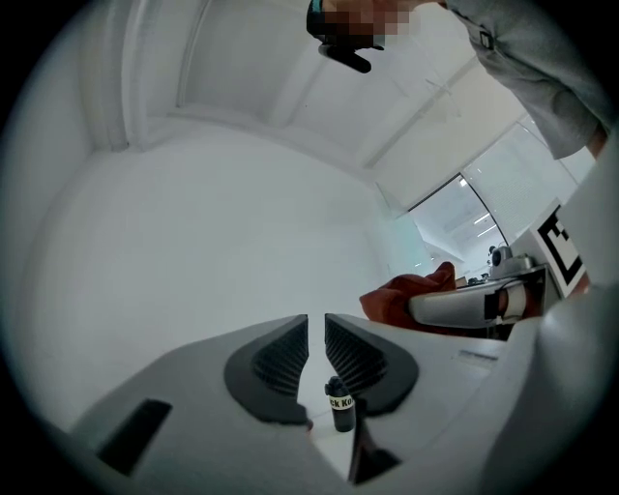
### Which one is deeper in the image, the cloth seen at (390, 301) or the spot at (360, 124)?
the spot at (360, 124)

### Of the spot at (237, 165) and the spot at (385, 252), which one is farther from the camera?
the spot at (385, 252)

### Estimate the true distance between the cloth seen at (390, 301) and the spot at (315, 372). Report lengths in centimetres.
60.5 cm

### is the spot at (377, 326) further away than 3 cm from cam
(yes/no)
yes

